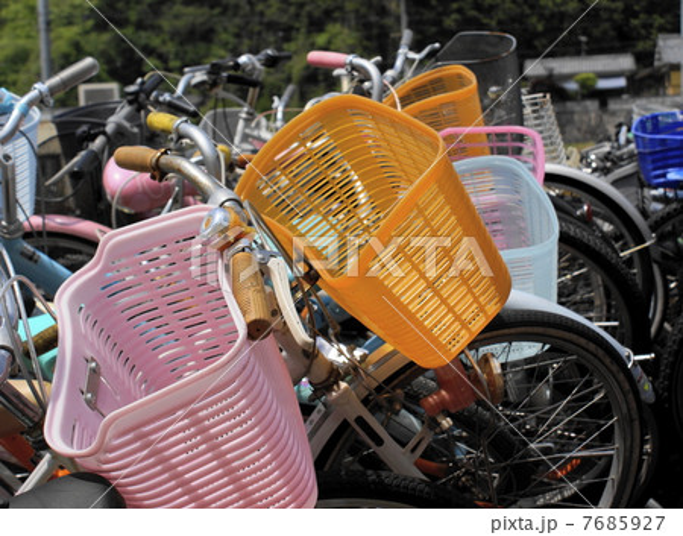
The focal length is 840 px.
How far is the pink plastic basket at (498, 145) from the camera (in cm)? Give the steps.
Edge pixels: (439, 132), (545, 159)
Physical span ≈ 35.5 cm
Span in the image = sqrt((545 - 439)^2 + (159 - 132)^2) = 109 px
Distance = focal length * physical span / span in the image = 840 * 35.5 / 109 = 273.6 cm
